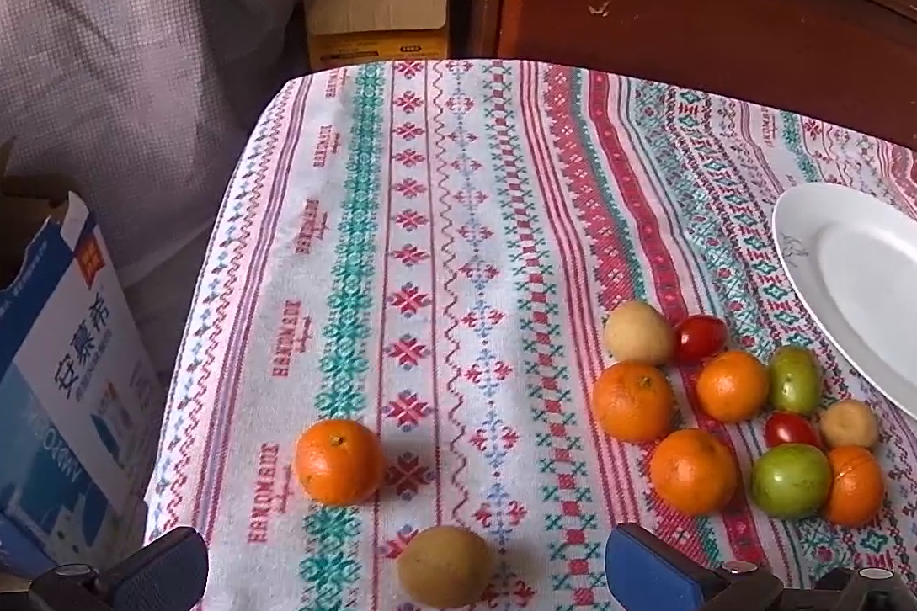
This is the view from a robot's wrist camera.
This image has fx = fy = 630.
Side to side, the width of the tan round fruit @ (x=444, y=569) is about 2.7 centimeters.
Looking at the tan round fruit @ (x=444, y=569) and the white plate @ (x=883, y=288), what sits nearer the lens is the tan round fruit.
